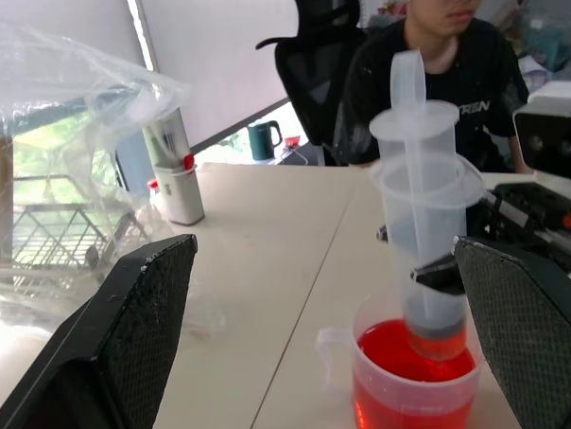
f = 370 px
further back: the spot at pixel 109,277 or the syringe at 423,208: syringe at 423,208
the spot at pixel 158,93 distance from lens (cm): 33.0
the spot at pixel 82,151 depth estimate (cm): 33.8
